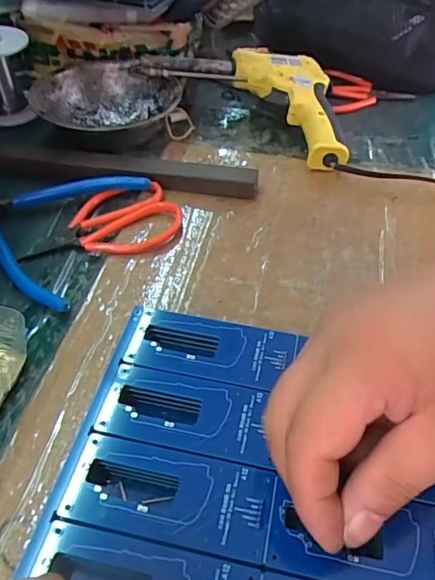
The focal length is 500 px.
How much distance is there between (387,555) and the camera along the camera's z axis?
0.669 feet

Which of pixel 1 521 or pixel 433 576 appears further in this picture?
pixel 1 521

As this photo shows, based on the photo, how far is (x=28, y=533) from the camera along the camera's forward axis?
0.739 ft

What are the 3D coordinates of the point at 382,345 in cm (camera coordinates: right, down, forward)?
(5.8, 1.9, 17.4)

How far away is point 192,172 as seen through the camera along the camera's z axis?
39.2 centimetres

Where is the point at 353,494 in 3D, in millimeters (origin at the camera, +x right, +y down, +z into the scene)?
(51, 77, 185)

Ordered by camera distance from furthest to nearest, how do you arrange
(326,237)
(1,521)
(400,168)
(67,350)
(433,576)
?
(400,168) > (326,237) > (67,350) > (1,521) > (433,576)

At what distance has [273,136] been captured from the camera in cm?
46.3

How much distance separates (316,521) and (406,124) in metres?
0.414

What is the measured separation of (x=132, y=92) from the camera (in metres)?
0.484

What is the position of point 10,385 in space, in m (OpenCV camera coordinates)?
(-0.115, 0.053, 0.277)

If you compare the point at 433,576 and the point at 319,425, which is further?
the point at 433,576

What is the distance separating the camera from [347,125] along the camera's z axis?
1.571 feet

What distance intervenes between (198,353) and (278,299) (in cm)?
7.8

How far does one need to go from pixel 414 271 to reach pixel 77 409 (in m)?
0.236

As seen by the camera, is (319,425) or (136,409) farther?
(136,409)

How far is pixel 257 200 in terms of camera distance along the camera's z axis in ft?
1.285

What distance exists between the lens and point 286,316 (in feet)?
1.032

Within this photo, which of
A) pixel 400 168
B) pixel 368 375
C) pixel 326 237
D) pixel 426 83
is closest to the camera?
pixel 368 375

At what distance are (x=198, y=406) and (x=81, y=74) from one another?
359 mm

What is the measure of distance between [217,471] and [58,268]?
187 millimetres

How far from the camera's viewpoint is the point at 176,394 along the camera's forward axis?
255 millimetres

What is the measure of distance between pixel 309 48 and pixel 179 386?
0.406 meters
